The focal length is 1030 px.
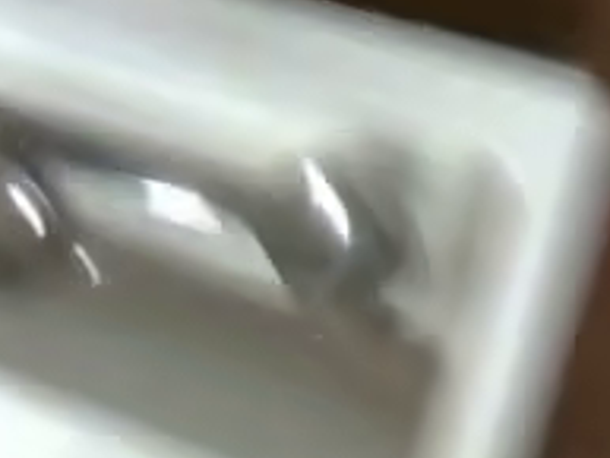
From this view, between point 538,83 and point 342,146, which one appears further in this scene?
point 342,146

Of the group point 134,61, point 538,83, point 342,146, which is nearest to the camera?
point 538,83

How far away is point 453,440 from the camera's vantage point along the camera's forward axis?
0.236 meters

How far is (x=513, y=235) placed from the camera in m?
0.230

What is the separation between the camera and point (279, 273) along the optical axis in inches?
12.25

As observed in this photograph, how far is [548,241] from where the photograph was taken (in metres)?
0.226

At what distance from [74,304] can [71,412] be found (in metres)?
0.057

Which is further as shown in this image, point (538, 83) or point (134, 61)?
point (134, 61)

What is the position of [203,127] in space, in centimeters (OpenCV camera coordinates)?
(-2.8, -3.0, 33.0)

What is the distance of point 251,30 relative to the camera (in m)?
0.266

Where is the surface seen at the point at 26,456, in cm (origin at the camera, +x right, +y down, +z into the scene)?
(-8.6, 7.4, 35.8)

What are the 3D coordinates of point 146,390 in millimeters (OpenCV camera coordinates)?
(-42, 45, 302)

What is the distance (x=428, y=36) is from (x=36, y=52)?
5.25 inches

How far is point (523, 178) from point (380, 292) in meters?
0.080

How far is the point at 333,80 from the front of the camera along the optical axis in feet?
0.835

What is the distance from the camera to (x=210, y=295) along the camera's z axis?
0.326 metres

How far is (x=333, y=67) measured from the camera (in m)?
0.254

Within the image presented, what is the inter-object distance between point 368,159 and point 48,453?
0.144m

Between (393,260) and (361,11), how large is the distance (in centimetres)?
7.3

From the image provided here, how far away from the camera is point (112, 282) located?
1.127ft

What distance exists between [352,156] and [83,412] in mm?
101

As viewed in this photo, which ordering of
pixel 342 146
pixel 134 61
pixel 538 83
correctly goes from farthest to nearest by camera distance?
pixel 134 61 → pixel 342 146 → pixel 538 83

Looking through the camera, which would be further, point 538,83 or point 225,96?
point 225,96
